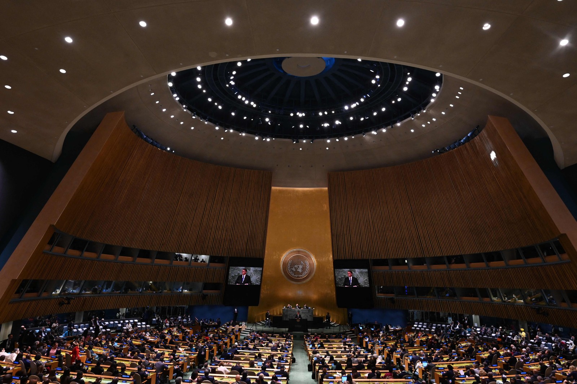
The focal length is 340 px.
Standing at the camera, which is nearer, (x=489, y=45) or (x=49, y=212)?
(x=489, y=45)

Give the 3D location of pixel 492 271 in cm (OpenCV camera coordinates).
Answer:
(981, 381, 1611)

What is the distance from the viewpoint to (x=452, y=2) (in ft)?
23.8

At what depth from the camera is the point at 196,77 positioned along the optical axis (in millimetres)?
15906

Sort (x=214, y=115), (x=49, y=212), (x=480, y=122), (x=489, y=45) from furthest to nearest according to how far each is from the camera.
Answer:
(x=214, y=115), (x=480, y=122), (x=49, y=212), (x=489, y=45)

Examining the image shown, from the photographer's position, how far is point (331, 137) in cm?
2025

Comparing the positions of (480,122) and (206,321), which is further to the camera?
(206,321)

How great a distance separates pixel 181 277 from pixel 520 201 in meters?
17.7

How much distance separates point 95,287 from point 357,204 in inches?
616

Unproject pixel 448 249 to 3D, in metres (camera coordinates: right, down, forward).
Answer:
(8.71, 3.13, 18.20)

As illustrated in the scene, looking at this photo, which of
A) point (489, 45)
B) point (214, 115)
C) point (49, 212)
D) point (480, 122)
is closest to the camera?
point (489, 45)

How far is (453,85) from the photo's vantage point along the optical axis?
14.2 metres

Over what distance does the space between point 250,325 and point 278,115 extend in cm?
1414

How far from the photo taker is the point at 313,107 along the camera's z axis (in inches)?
773

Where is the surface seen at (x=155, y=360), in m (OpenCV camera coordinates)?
(-4.23, 5.34, 10.62)

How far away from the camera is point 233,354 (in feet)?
40.2

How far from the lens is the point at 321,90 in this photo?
62.2ft

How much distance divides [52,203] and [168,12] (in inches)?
376

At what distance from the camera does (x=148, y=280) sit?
60.8 ft

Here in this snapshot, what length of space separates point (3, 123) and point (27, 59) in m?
4.41

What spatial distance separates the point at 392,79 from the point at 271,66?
5924mm

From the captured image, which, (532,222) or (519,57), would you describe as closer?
(519,57)

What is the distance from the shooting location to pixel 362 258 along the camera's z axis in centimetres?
2142
